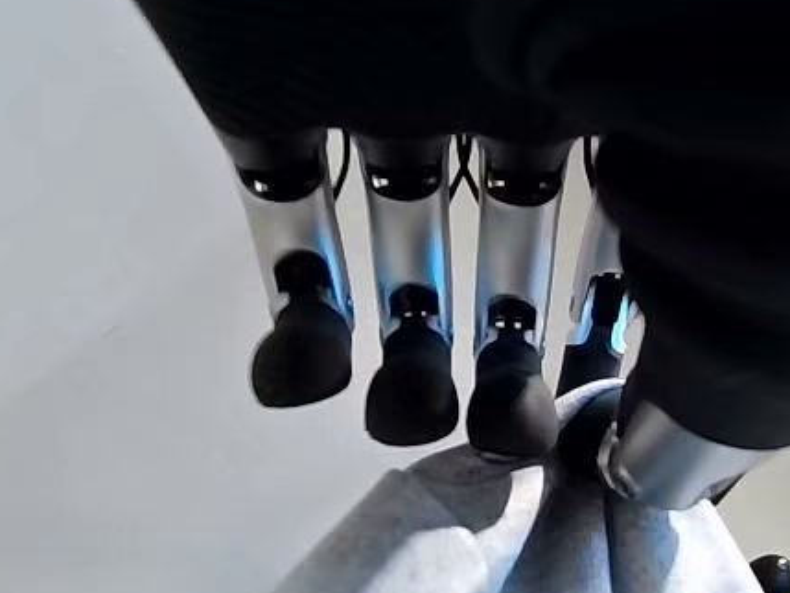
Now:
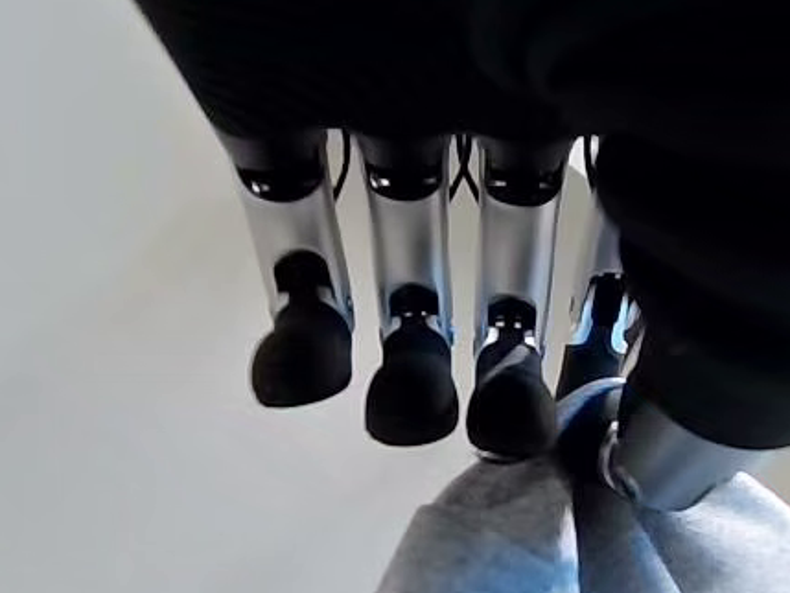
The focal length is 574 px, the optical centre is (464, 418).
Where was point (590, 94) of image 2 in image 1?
on the gripper
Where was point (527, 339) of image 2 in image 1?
on the gripper
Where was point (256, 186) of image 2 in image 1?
on the gripper
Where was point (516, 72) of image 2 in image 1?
on the gripper
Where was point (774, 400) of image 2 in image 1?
on the gripper
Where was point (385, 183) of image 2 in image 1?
on the gripper
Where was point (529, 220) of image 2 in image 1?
on the gripper
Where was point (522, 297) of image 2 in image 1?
on the gripper
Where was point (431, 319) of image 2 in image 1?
on the gripper
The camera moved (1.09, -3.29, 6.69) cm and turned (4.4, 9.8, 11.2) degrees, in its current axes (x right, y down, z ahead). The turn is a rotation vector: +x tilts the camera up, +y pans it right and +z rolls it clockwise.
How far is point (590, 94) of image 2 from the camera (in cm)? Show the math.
In image 1: it moves with the camera, so can't triangulate
Depth ≈ 5.6 cm
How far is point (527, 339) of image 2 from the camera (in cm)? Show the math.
In image 1: it moves with the camera, so can't triangulate
Depth ≈ 14.1 cm
